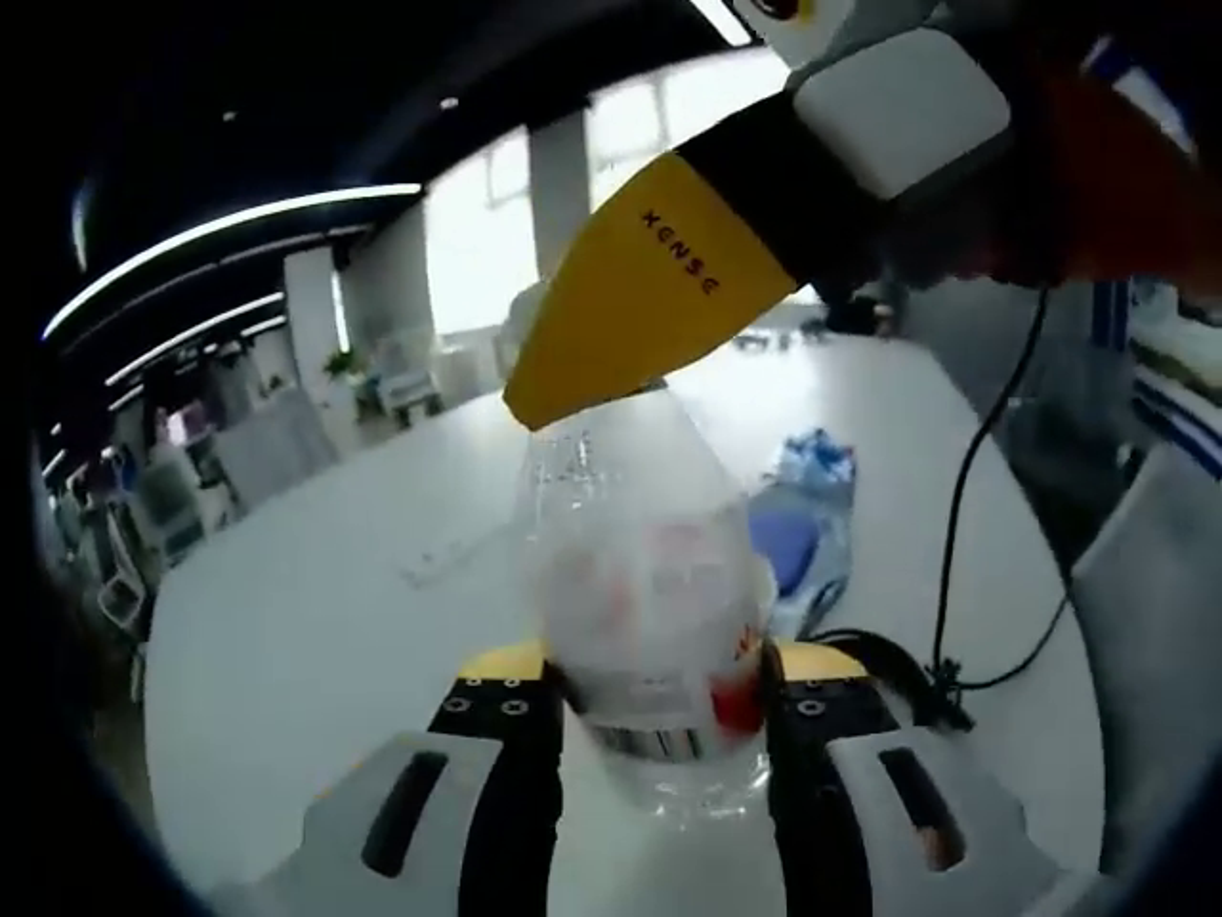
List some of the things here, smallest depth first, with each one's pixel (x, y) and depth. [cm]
- blue plastic package: [800, 522]; 35.7 cm
- office chair: [405, 358]; 246.0 cm
- green potted plant: [348, 365]; 253.1 cm

